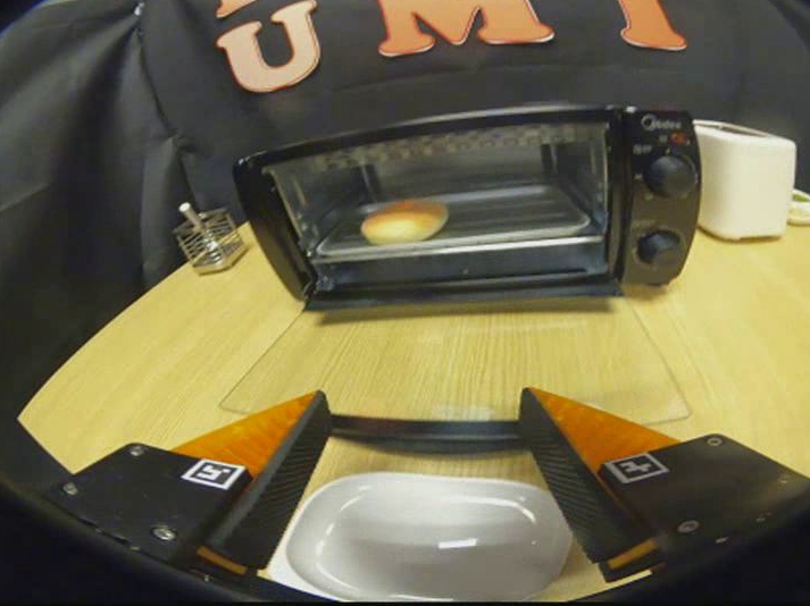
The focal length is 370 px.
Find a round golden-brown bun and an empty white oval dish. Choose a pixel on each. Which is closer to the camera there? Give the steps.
Round golden-brown bun: at (403, 220), depth ≈ 35.8 cm
Empty white oval dish: at (431, 533), depth ≈ 15.1 cm
Depths: 15.1 < 35.8
Closer to the camera: empty white oval dish
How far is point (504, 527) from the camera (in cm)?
14.7
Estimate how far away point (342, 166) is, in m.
0.30
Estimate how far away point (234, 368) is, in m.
0.34
